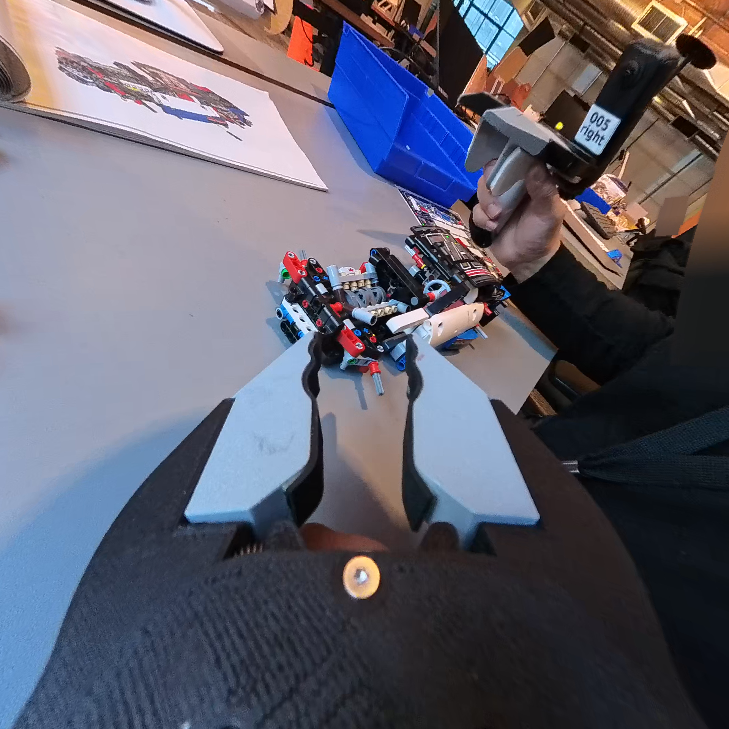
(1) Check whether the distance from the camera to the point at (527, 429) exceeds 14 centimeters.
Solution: no
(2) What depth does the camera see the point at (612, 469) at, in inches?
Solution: 9.0 inches
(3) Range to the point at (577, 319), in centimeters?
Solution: 39.0 centimeters
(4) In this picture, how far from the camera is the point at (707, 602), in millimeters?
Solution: 156 millimeters
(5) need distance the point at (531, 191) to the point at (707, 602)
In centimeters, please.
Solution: 32.8 centimeters
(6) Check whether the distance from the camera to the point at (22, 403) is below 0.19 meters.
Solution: yes
